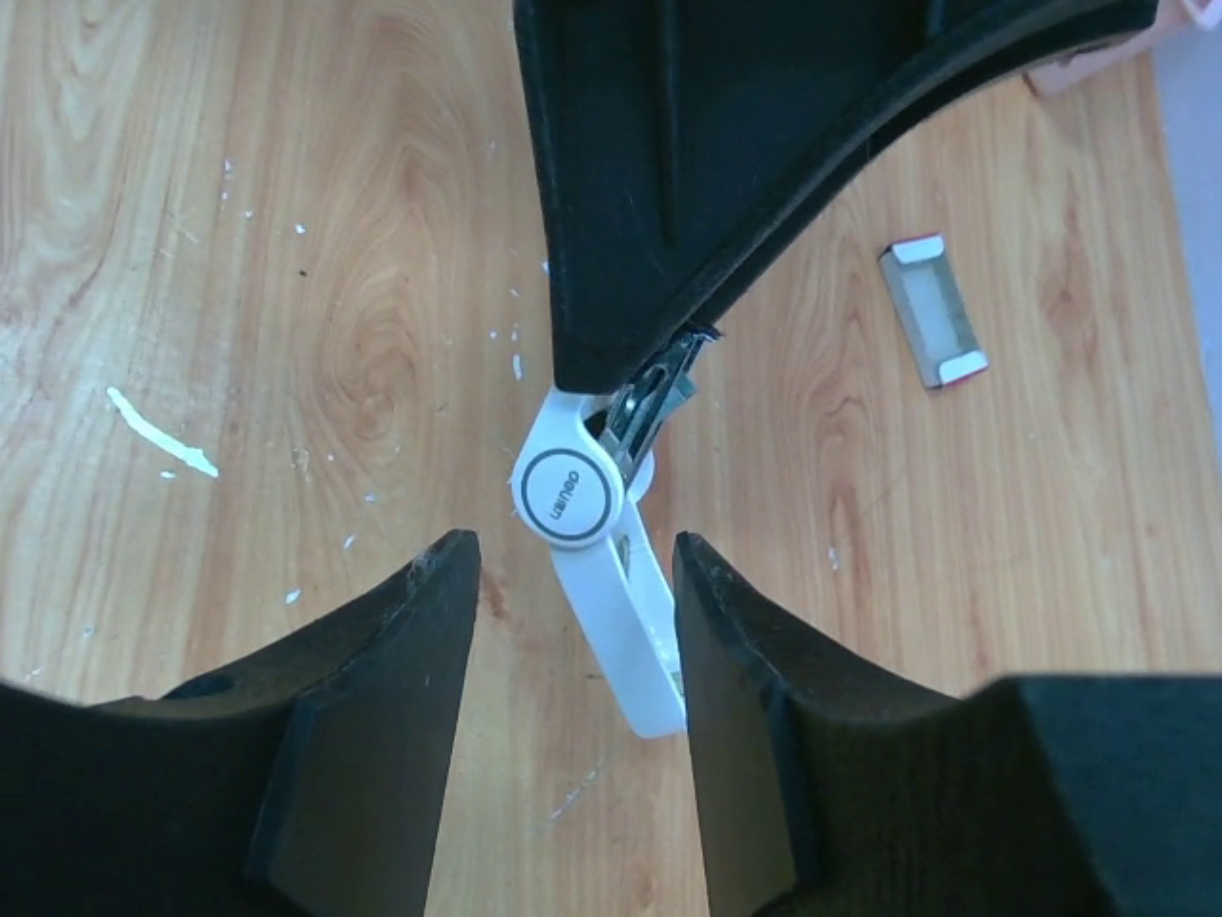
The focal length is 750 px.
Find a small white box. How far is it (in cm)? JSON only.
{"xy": [934, 312], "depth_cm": 35.4}
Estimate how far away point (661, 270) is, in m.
0.133
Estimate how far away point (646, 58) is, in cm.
11.7
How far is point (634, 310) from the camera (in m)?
0.138
